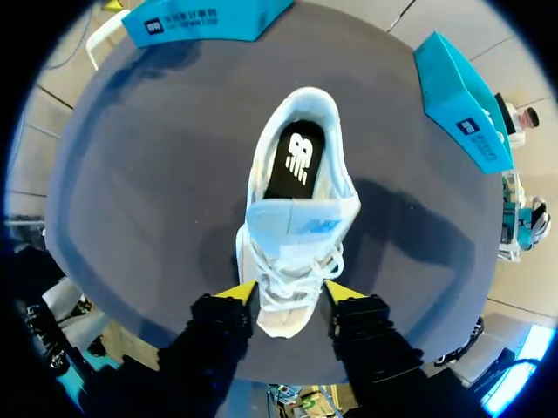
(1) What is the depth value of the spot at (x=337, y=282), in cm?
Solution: around 26.2cm
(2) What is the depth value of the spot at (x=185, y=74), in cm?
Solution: around 22.5cm
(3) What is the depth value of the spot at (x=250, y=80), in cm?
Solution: around 24.3cm
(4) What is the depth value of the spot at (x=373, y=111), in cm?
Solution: around 27.5cm
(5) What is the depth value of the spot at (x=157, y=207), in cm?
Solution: around 22.3cm
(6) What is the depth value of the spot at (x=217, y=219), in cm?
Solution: around 23.8cm
